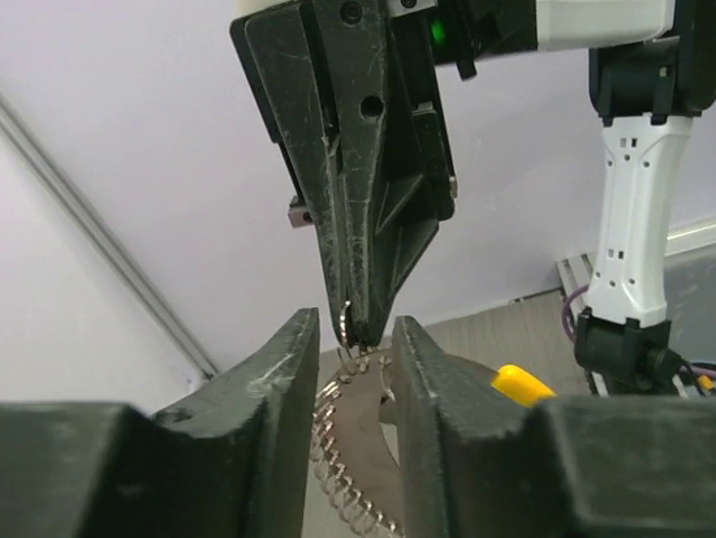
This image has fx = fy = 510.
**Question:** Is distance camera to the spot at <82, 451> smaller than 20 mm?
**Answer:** no

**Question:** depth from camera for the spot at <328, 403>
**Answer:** approximately 165 mm

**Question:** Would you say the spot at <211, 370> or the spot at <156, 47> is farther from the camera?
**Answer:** the spot at <211, 370>

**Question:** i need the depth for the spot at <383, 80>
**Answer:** approximately 173 mm

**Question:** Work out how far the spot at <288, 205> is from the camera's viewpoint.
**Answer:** approximately 839 mm

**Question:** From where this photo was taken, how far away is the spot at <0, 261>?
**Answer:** approximately 745 mm

